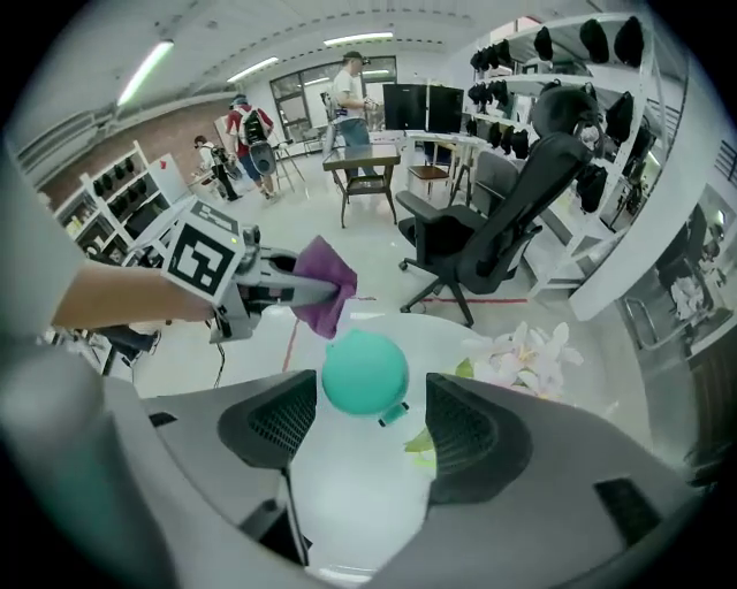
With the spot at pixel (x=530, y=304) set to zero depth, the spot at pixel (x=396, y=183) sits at 4.4 ft.
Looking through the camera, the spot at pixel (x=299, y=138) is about 14.8 ft away.
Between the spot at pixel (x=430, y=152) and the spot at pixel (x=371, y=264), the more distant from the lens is the spot at pixel (x=430, y=152).
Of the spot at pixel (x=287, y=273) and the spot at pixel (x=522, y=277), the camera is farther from the spot at pixel (x=522, y=277).
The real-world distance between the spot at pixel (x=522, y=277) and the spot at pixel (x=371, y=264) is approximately 4.3 ft.
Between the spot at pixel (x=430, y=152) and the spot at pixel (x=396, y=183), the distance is 2.2 ft.
